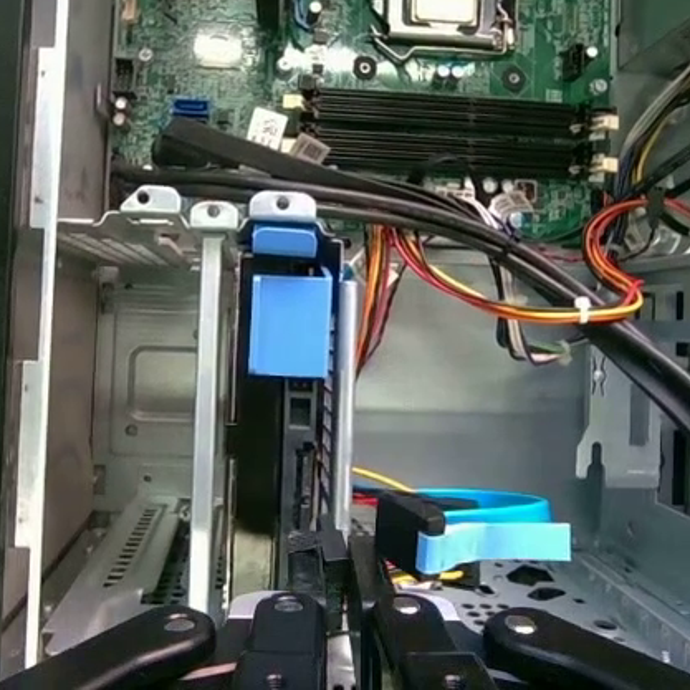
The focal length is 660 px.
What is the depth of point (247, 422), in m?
0.173
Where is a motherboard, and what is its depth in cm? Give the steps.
Position in the image: (368, 35)
Edges: (116, 57), (609, 67)
Size in the image = √((609 - 116)² + (67 - 57)²) = 493 px
Physical size ≈ 24.3 cm
Distance from the camera = focal length · physical size / size in the image = 660 · 24.3 / 493 = 32.5 cm
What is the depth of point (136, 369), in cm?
31.9
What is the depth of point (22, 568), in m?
0.155
